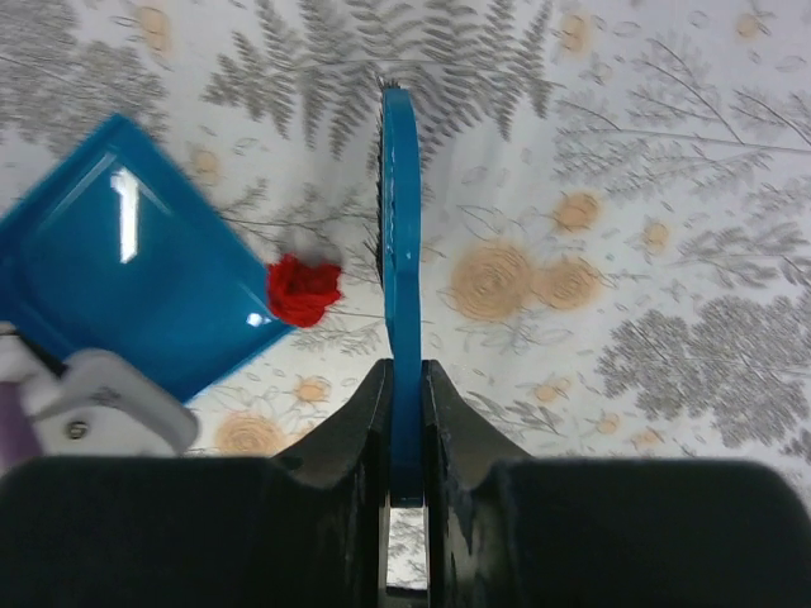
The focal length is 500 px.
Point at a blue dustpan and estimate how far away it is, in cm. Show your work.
Position in the image: (119, 262)
Edges: (37, 187), (216, 380)
Apparent span = √((216 - 37)² + (380 - 187)²) = 263 px
Actual span ≈ 12.7 cm
Depth = focal length · actual span / apparent span = 500 · 12.7 / 263 = 24.1 cm
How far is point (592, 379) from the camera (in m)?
0.289
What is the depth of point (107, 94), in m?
0.221
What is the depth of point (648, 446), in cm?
31.0
